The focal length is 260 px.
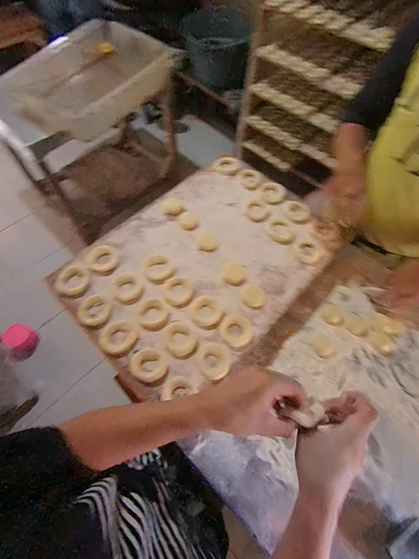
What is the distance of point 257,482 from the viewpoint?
45.8cm

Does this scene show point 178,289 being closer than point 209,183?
Yes

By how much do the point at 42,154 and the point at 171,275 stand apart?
1.28 meters

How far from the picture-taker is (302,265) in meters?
0.61

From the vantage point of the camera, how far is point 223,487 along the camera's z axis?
0.45 m

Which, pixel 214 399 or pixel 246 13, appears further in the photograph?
pixel 246 13

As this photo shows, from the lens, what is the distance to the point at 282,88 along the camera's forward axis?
1548 millimetres

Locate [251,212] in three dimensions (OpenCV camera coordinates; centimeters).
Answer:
(10.8, -17.2, 67.2)

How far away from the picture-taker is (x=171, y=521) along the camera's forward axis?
0.35m

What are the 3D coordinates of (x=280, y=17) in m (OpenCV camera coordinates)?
(0.371, -1.365, 1.362)

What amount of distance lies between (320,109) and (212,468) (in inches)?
70.44

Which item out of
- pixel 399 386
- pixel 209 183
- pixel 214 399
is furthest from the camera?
pixel 209 183

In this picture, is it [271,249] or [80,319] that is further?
[271,249]

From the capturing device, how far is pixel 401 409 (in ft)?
1.72

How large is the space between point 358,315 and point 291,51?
5.242 feet

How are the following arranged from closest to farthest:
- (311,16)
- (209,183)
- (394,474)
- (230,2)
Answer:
(394,474) → (209,183) → (311,16) → (230,2)

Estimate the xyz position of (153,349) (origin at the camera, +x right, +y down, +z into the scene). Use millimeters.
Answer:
(-110, 136, 510)

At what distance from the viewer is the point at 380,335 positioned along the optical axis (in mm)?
584

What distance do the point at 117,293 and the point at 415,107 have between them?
732 mm

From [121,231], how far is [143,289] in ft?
0.60

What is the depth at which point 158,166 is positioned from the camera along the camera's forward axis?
2.15 meters

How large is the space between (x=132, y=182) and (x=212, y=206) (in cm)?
161.2

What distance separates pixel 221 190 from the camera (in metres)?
0.71
